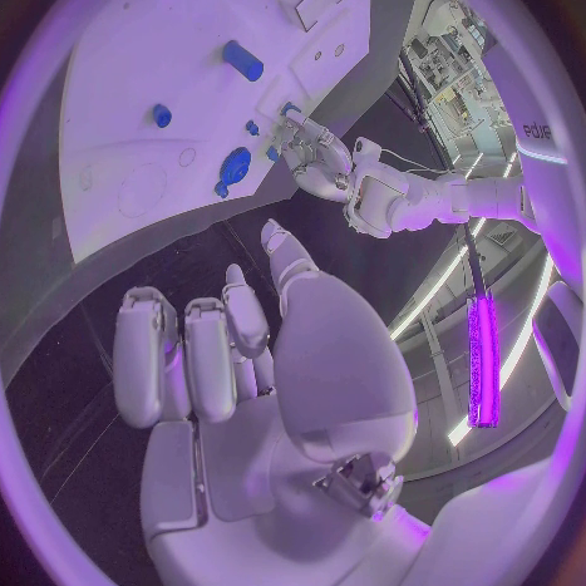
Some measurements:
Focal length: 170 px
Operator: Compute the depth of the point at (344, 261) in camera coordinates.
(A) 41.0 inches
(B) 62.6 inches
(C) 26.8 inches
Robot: (A) 41.0 inches
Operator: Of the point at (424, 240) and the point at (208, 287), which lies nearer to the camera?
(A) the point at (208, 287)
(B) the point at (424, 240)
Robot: (A) the point at (208, 287)
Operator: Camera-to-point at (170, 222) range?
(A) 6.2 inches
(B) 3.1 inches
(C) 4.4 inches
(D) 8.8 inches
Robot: (D) 8.8 inches
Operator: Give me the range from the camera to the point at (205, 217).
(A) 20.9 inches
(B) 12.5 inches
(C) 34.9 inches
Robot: (B) 12.5 inches
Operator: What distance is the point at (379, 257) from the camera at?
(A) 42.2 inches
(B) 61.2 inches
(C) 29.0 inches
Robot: (A) 42.2 inches
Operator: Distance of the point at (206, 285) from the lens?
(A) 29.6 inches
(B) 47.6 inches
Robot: (A) 29.6 inches
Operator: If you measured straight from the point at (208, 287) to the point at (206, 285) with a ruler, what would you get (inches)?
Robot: 0.6 inches
